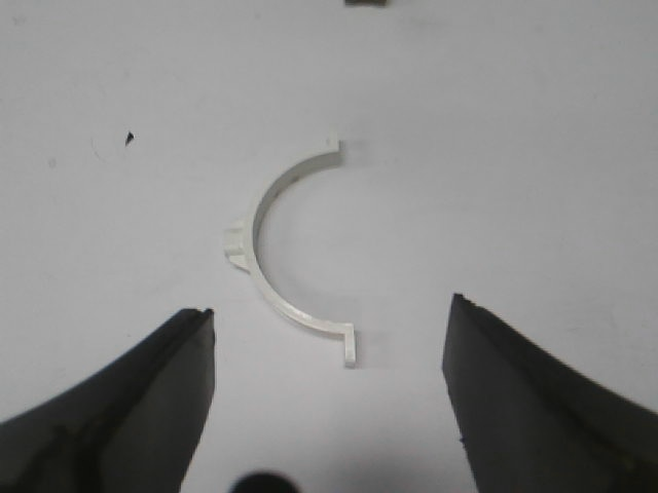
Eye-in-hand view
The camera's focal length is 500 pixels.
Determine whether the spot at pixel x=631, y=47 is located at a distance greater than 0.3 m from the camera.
yes
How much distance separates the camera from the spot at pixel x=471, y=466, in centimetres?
10.7 cm
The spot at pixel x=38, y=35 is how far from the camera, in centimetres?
39.0 cm
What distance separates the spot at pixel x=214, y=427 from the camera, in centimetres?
27.2 cm
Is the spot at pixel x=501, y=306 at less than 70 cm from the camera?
yes
